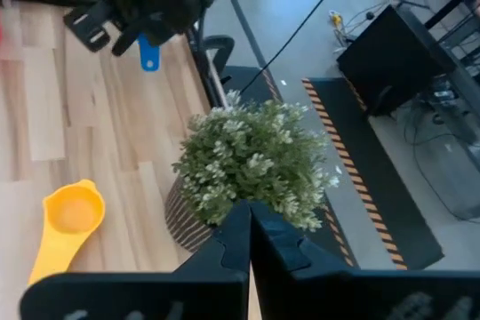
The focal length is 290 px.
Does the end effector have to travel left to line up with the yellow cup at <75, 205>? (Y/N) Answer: Y.
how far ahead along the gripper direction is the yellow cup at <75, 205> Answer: 23 centimeters.
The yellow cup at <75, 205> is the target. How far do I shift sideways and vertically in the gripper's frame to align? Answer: 20 centimeters left, then 13 centimeters down.
